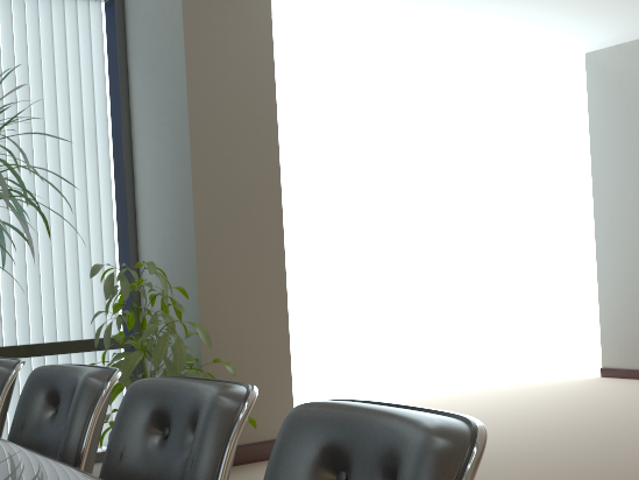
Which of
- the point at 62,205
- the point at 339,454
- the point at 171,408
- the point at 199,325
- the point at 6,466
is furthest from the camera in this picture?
the point at 62,205

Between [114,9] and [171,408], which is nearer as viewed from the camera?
[171,408]

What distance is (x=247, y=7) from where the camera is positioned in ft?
20.9

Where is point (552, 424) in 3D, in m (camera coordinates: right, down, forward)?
(1.58, 1.26, 6.85)

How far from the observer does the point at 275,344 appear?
6325 mm

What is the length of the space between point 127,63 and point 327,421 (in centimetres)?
525

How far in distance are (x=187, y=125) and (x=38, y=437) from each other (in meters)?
3.04

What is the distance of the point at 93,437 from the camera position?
307 cm

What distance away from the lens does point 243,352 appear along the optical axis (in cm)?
621

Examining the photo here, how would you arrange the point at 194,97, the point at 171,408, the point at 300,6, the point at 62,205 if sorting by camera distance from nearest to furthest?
the point at 171,408 < the point at 194,97 < the point at 62,205 < the point at 300,6

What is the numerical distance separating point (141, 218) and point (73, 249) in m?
0.46

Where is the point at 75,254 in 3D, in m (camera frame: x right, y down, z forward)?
(-1.55, 0.10, 6.67)

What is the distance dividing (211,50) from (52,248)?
1.63 metres

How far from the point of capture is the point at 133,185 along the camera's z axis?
680 centimetres

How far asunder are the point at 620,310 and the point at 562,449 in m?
3.60

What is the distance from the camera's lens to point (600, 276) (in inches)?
371

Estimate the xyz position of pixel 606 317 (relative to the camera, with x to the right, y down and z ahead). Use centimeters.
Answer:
(268, 72, 936)

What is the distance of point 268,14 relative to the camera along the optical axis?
21.1 ft

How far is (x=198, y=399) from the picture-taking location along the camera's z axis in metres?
2.51

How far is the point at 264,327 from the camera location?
6.29 metres

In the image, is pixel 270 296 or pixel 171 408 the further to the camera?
pixel 270 296

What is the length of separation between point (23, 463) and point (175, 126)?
4.24m

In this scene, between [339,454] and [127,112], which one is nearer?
[339,454]
